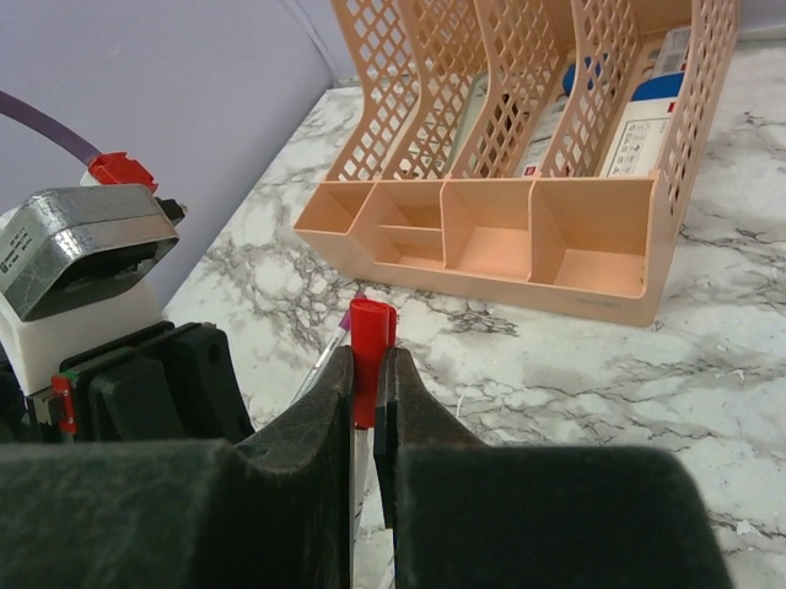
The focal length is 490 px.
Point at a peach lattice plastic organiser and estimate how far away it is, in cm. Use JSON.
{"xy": [563, 239], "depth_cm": 40.1}
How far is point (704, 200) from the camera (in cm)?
37.3
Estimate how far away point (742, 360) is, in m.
0.303
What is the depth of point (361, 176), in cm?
55.4
